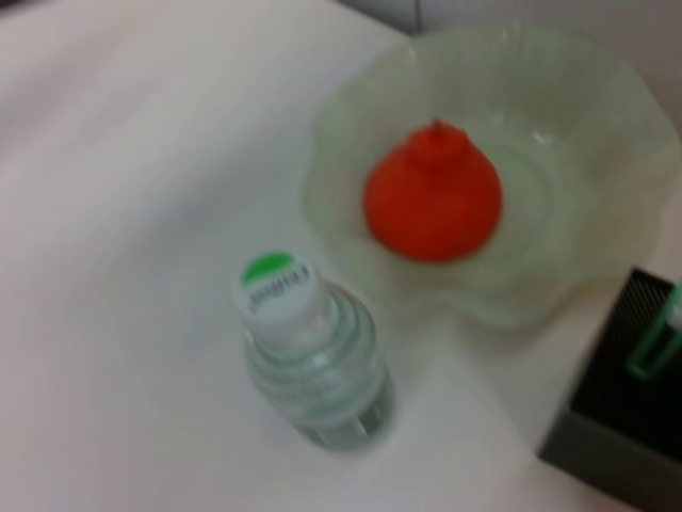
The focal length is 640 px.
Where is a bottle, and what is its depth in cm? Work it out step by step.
Position in the image: (310, 357)
Opposite edges: (266, 397), (358, 299)
Size in pixels = sqrt((358 - 266)^2 + (397 - 299)^2) = 134 px
Real size ≈ 5.7 cm
Depth = focal length * real size / size in pixels = 640 * 5.7 / 134 = 27.2 cm
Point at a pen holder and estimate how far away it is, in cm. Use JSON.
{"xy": [623, 428], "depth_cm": 24.6}
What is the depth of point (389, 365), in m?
0.382
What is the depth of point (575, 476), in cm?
33.4
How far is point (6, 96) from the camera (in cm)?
55.3
